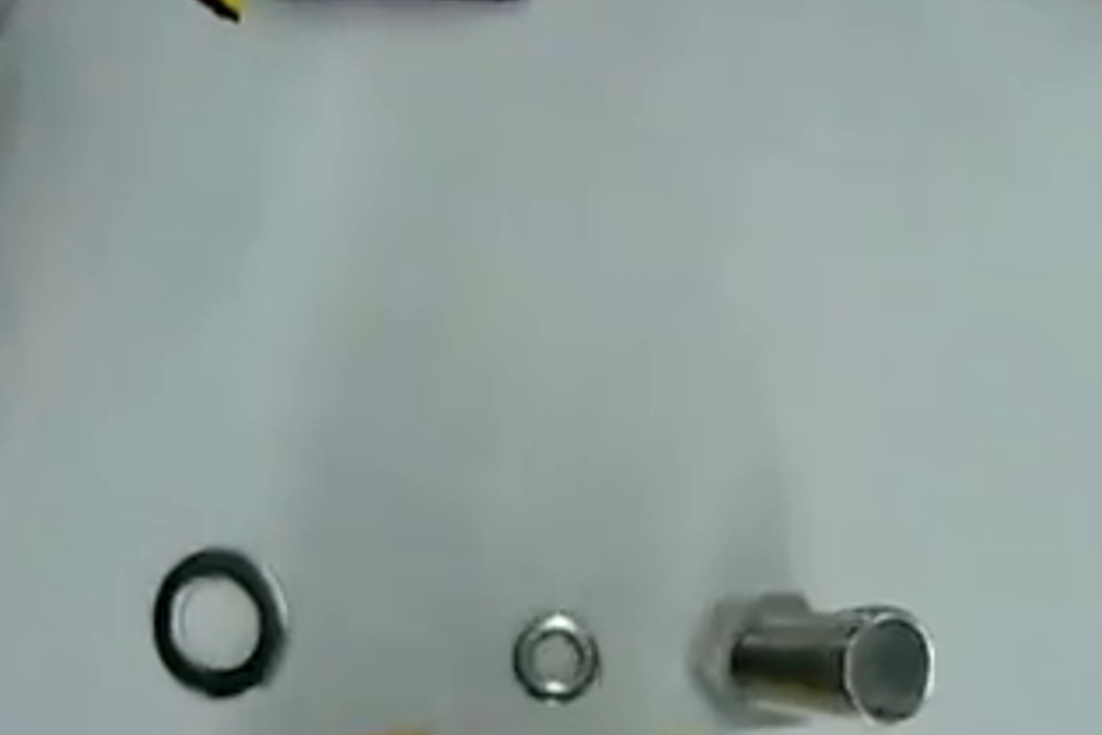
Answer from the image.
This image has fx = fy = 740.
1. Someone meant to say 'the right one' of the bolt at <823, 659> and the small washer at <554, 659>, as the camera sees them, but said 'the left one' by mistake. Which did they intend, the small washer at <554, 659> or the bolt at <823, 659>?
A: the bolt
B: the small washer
A: the bolt
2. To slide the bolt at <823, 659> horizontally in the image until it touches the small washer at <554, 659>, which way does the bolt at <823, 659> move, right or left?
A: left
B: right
A: left
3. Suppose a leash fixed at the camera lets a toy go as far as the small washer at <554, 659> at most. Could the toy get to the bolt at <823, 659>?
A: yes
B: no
A: yes
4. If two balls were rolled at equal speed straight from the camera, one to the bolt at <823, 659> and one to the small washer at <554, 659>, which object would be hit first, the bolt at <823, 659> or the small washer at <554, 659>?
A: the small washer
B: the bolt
B: the bolt
